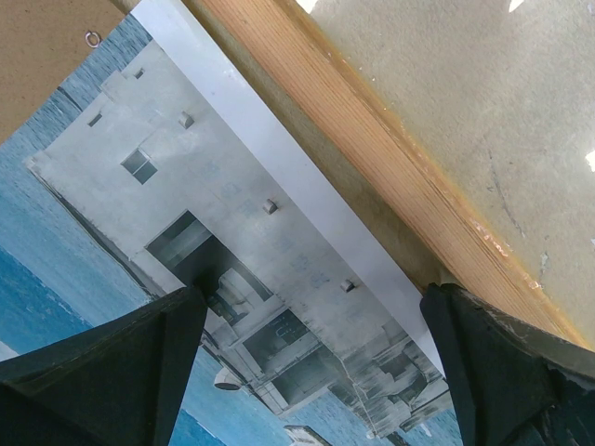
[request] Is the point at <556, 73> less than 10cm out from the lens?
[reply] no
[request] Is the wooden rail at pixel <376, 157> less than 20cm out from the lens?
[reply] yes
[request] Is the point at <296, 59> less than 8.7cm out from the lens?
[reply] no
